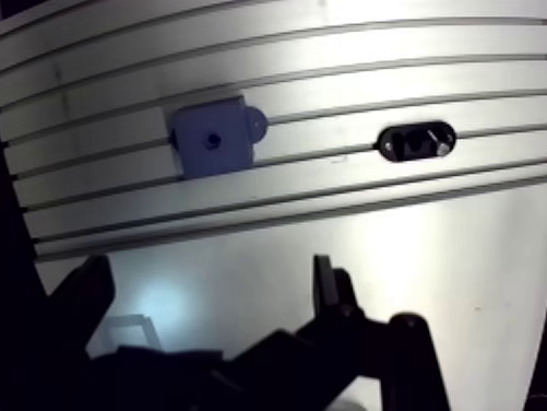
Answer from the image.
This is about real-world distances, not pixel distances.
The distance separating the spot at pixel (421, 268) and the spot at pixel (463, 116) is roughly 215 millimetres.
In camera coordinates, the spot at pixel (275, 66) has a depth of 478 millimetres.
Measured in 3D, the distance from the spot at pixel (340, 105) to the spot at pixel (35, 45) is 408 millimetres.
